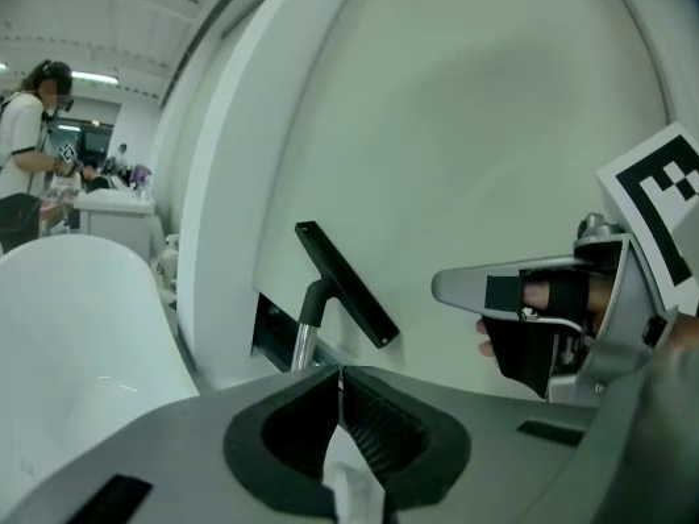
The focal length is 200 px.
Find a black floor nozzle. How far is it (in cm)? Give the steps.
Location: (338, 282)
Endpoints: (300, 316), (354, 274)
Size in pixels = sqrt((354 - 300)^2 + (316 - 274)^2) = 68 px
Actual size: about 11.0 cm
Depth = focal length * actual size / size in pixels = 200 * 11.0 / 68 = 32.4 cm
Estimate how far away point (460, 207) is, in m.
0.24
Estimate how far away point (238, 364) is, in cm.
58.9
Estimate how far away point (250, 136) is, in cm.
38.5
